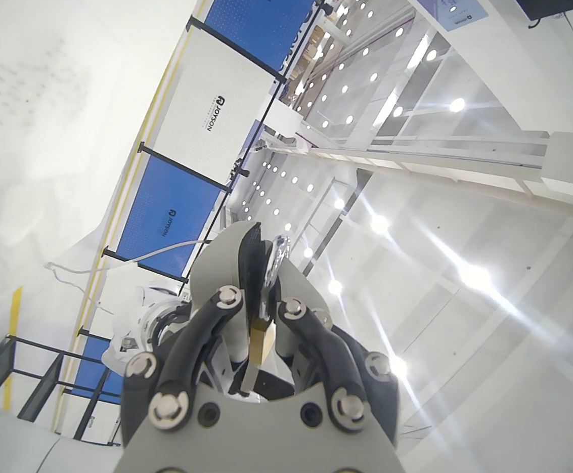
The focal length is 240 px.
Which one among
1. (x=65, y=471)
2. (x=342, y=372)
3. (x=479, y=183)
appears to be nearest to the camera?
(x=342, y=372)

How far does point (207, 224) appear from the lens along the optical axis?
325.5 cm

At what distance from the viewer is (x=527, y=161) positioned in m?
3.37

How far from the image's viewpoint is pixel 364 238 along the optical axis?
5.26 metres

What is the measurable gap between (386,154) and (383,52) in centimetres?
245.2

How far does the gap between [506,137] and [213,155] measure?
4.16 metres

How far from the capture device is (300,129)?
5.94 metres

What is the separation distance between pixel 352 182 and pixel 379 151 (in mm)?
881

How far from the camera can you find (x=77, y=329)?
326.9cm

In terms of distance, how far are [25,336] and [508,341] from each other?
5.83 meters

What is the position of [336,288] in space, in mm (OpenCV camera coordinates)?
(1115, 1176, 5515)

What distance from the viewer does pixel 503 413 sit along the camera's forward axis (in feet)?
10.20

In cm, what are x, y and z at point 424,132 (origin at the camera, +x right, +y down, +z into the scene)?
(245.9, -184.6, 450.0)

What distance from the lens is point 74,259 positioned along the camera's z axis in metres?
2.34

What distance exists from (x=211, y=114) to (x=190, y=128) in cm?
28.8

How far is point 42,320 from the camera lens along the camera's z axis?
2.08 metres

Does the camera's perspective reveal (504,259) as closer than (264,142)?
Yes

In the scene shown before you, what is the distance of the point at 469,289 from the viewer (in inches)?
155.29

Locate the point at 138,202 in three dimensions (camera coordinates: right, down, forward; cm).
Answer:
(-190.6, -44.8, 295.5)

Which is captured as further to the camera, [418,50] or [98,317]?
[418,50]

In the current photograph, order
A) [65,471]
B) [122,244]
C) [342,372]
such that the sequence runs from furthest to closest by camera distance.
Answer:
[122,244]
[65,471]
[342,372]

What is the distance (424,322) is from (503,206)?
2.19 metres

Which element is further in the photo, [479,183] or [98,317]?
[479,183]
